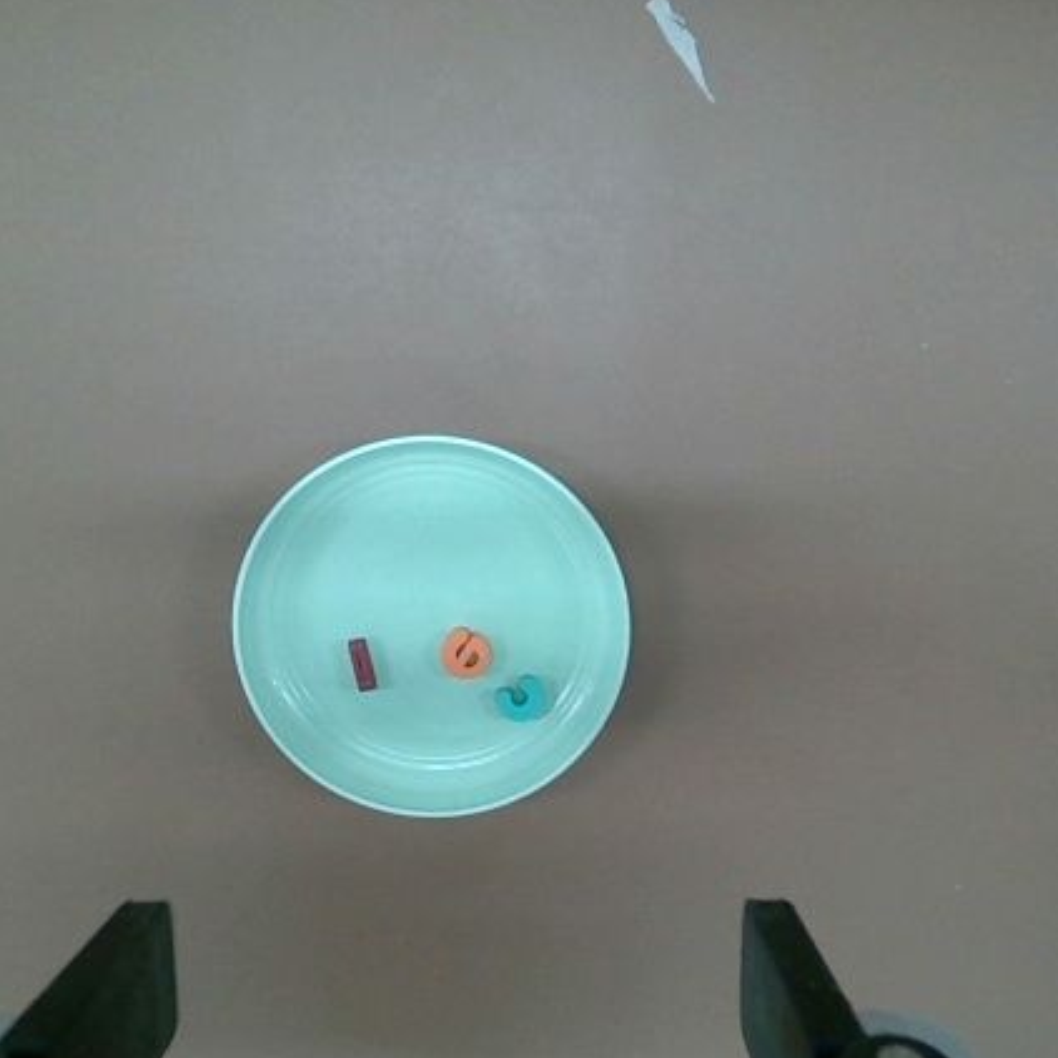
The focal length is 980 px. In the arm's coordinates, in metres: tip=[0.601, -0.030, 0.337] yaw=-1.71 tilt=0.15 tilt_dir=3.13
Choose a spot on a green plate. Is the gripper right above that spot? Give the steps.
Green plate: pixel (427, 530)
Where the gripper would land: (487, 520)
Offset right in the picture ≈ -0.031 m
Offset up in the picture ≈ -0.004 m
Picture right, in the arm's axes = (cos(yaw), sin(yaw)) = (cos(-1.71), sin(-1.71)) = (-0.139, -0.990)
Picture up, in the arm's axes = (-sin(yaw), cos(yaw)) = (0.990, -0.139)
Move = offset right × picture right + offset up × picture up = -0.031 × (-0.139, -0.990) + (-0.004) × (0.990, -0.139) = (0.000, 0.031) m
New position = tip + move = (0.601, -0.030) + (0.000, 0.031) = (0.601, 0.001) m
Length of the move = √(0.000² + 0.031²) = 0.031 m
Lined up (within 0.02 m)? 0.031 ≥ 0.02, so no
